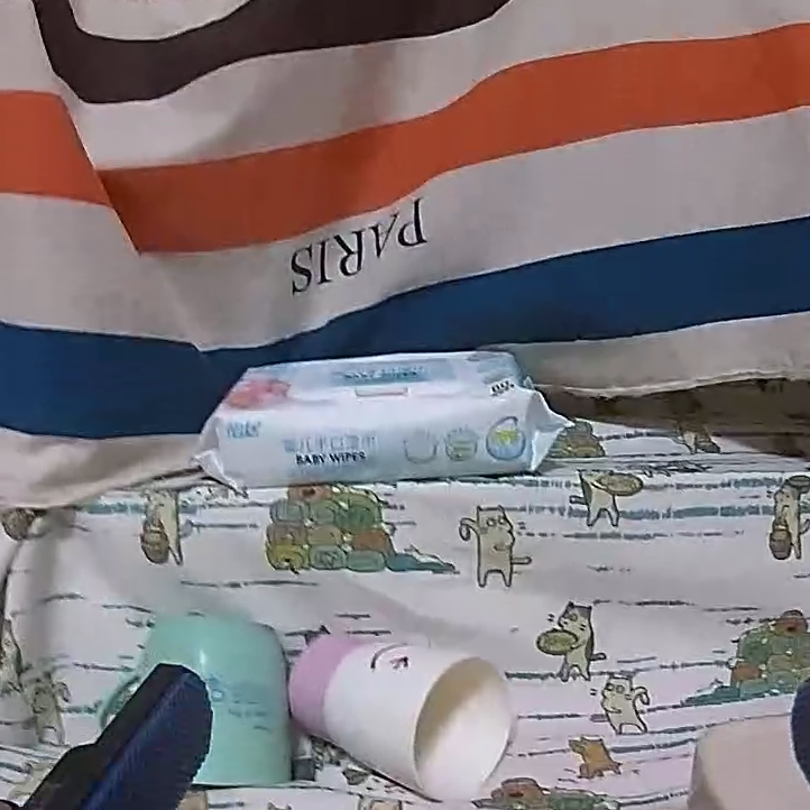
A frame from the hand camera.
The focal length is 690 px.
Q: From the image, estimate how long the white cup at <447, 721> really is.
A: 4.9 inches.
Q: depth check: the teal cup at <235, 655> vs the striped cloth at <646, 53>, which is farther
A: The striped cloth.
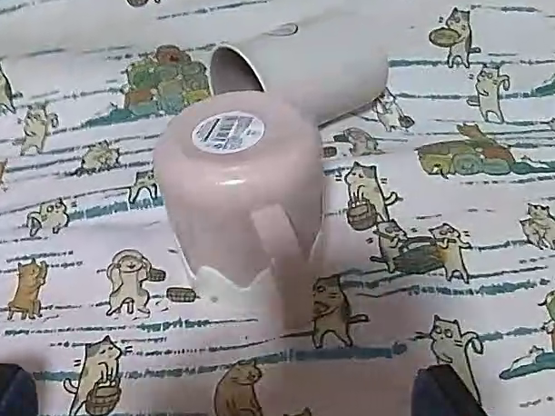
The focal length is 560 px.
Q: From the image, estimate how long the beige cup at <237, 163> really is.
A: 4.4 inches.
